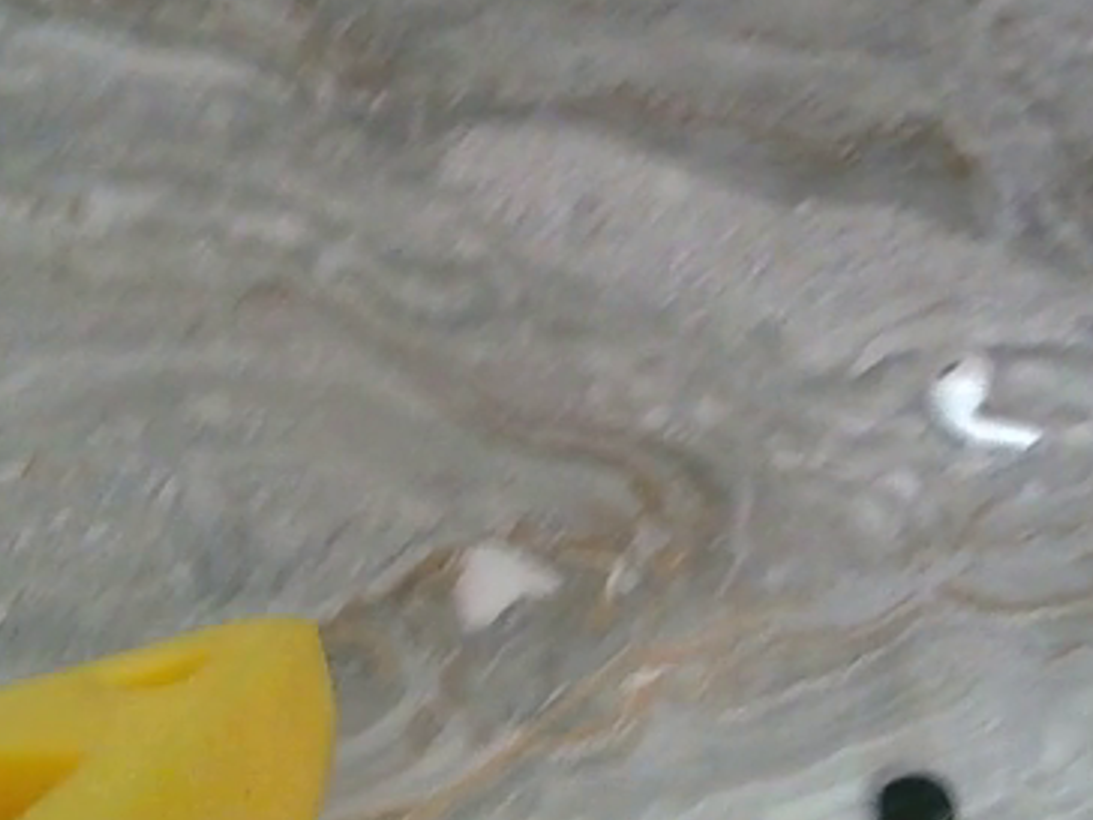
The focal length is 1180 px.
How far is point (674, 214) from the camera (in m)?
0.332
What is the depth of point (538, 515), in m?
0.267
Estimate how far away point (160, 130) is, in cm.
30.3
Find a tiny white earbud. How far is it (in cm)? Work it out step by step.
Location: (959, 391)
Opposite edges: (946, 371), (1002, 445)
Apparent span = sqrt((1002 - 946)^2 + (445 - 371)^2) = 93 px
Actual span: about 2.5 cm
Distance from the camera = focal length * actual span / apparent span = 1180 * 2.5 / 93 = 31.7 cm
